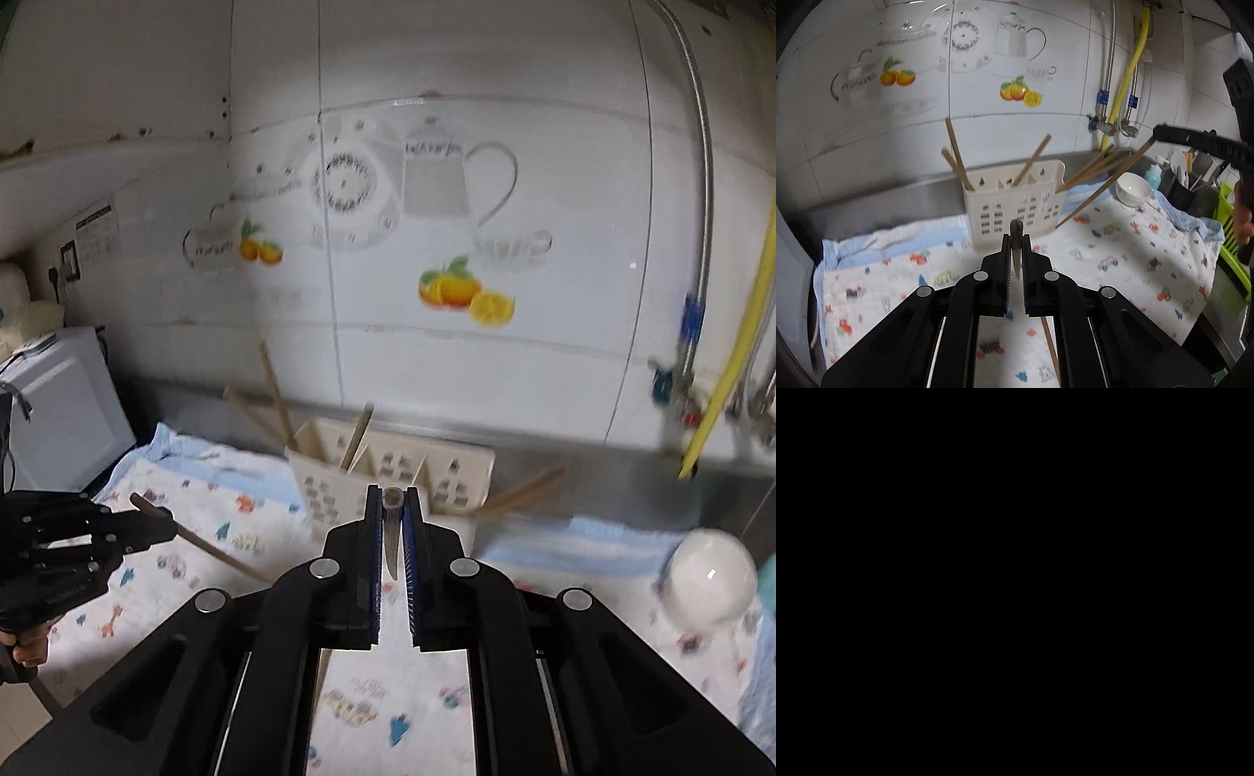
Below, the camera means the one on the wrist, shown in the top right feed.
> From the camera's point of view, which is nearer: pixel [1085, 119] or the cream utensil holder seen at [1015, 203]?
The cream utensil holder seen at [1015, 203]
> From the camera's point of view, which is nearer: the patterned cloth seen at [1135, 257] or the wooden chopstick seen at [1017, 239]?
The wooden chopstick
> From the camera's point of view, which is nearer: pixel [950, 66] or the blue bottle seen at [1153, 176]?
Pixel [950, 66]
> From the camera's point of view, which is nearer: pixel [923, 197] or pixel [972, 51]?
Pixel [972, 51]
> Is it more than 200 mm from the camera to pixel [1055, 253]? True or false?
True
> How far does pixel [967, 105] lie from the point of view of this shot in mm?
307 mm
